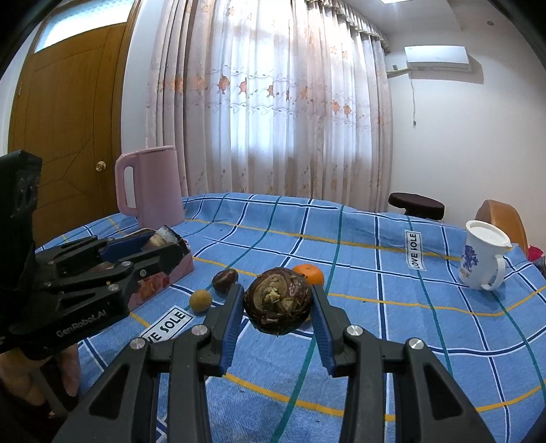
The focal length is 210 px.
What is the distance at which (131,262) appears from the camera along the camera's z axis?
11.2 centimetres

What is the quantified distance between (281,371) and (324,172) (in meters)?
1.63

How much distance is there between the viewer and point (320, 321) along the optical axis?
8.5 centimetres

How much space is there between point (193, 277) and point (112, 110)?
1175mm

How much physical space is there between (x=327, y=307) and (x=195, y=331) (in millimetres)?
60

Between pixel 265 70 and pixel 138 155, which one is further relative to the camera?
pixel 265 70

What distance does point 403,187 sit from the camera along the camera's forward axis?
2.15 meters

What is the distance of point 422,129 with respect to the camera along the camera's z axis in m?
1.80

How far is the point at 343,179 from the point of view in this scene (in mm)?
1845

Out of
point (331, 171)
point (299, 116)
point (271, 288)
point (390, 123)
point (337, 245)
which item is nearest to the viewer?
point (271, 288)

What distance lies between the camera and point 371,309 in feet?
0.73

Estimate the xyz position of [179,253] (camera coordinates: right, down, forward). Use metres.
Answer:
(-0.072, 0.024, 0.151)

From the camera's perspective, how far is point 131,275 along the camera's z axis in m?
0.11

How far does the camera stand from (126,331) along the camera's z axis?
0.586 ft

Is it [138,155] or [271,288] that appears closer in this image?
[271,288]

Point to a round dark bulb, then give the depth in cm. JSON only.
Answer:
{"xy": [278, 301], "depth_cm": 9.7}

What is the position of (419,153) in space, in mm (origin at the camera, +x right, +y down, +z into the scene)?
(1662, -805, 1903)

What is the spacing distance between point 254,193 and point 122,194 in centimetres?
101.6
